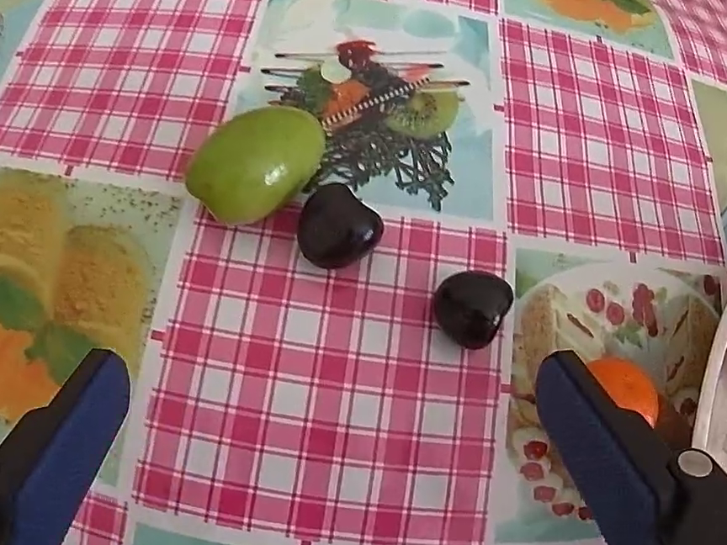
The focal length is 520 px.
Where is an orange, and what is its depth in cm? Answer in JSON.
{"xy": [627, 387], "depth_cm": 14.5}
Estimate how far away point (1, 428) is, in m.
0.155
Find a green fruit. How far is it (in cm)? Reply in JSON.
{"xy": [257, 164], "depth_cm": 17.5}
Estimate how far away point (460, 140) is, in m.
0.220
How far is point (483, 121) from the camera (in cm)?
22.4
